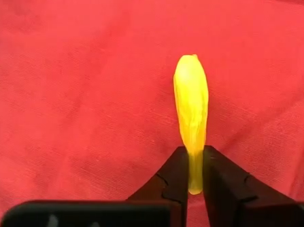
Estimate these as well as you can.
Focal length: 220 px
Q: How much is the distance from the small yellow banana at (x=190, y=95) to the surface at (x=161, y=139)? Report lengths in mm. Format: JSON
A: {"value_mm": 26}
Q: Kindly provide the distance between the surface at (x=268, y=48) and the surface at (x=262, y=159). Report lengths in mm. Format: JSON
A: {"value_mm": 57}
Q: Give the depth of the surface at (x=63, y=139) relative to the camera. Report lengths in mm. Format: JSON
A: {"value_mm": 115}
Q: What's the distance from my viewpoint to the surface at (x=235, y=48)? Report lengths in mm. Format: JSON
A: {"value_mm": 113}
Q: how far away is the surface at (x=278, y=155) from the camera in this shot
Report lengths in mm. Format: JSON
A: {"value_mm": 100}
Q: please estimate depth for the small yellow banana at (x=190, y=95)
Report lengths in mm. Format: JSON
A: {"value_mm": 102}
